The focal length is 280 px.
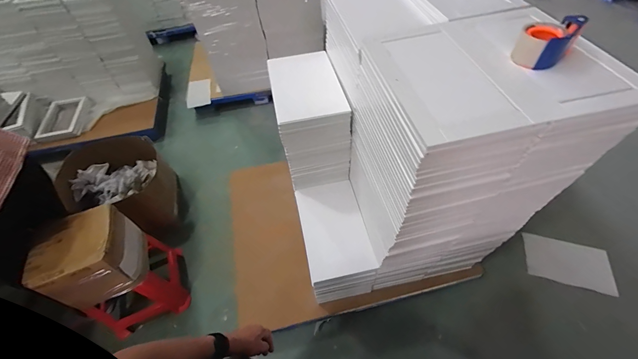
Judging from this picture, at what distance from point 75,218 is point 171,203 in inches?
24.65

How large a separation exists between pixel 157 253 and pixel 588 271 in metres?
2.536

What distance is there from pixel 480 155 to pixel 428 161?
5.11 inches

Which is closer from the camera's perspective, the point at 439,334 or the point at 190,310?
the point at 439,334

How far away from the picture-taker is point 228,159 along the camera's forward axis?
234.0 centimetres

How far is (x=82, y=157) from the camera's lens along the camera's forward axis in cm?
177.7

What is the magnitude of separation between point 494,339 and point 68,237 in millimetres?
1968

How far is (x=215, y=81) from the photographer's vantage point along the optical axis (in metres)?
2.493

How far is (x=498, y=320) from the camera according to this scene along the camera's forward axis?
1.451 metres

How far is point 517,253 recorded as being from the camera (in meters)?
1.765

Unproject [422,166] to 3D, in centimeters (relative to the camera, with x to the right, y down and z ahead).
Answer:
(21.9, -2.7, 59.8)

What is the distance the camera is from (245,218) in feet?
5.962

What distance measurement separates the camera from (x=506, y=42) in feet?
2.421

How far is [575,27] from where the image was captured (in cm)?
64.3

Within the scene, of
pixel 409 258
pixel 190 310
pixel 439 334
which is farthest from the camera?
pixel 190 310

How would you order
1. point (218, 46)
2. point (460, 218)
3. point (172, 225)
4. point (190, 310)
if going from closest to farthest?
1. point (460, 218)
2. point (190, 310)
3. point (172, 225)
4. point (218, 46)

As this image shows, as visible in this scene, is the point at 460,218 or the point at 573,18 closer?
the point at 573,18

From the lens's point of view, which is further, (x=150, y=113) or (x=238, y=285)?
(x=150, y=113)

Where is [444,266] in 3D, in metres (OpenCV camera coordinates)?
(0.600, 0.416, 1.349)

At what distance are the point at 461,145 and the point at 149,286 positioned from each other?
1.665m

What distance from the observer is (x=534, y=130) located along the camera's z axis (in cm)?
58.0

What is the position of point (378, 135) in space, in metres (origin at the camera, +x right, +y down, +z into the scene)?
(0.176, -0.131, 0.841)

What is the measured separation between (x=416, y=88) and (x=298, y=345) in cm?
127.2
